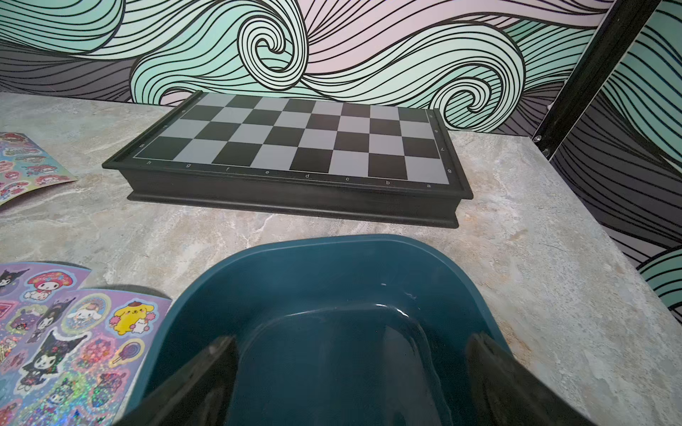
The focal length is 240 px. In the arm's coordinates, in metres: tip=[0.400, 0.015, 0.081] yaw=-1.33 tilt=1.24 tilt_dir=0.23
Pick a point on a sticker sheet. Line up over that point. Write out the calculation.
Sticker sheet: at (76, 336)
Going straight down, the gripper lands at: (344, 386)
Error right in the picture ≈ -0.183 m
Error up in the picture ≈ 0.026 m
Picture right, in the arm's axes = (cos(yaw), sin(yaw)) = (cos(-1.33), sin(-1.33)) = (0.238, -0.971)
Picture up, in the arm's axes = (-sin(yaw), cos(yaw)) = (0.971, 0.238)
Move = error right × picture right + error up × picture up = -0.183 × (0.238, -0.971) + 0.026 × (0.971, 0.238) = (-0.018, 0.184) m
Goal = tip + move = (0.400, 0.015) + (-0.018, 0.184) = (0.382, 0.199) m
Length of the move = √((-0.018)² + 0.184²) = 0.185 m
Lined up already (within 0.02 m)? 0.185 ≥ 0.02, so no
